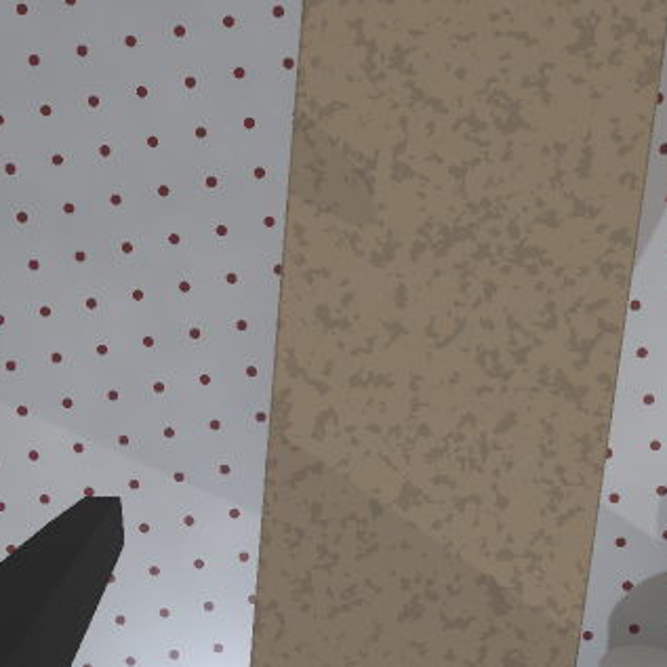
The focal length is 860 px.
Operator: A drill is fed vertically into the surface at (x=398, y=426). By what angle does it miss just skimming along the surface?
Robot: Around 90 degrees
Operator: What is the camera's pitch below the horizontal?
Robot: Around 77 degrees
